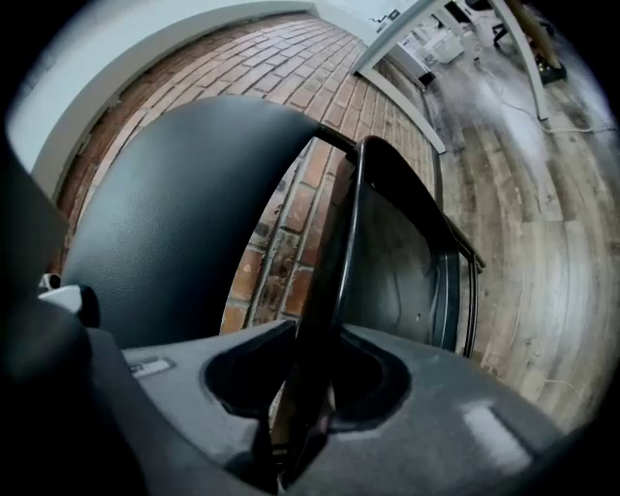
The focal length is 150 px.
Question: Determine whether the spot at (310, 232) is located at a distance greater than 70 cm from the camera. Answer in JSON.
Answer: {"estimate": false}

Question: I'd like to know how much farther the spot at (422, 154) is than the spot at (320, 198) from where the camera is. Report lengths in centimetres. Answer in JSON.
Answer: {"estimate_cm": 25.5}

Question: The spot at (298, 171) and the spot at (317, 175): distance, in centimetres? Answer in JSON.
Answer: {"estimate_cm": 4.9}

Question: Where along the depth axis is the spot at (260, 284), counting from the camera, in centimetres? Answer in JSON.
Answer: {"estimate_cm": 29.1}

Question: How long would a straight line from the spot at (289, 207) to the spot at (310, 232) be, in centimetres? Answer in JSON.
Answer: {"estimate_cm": 7.3}

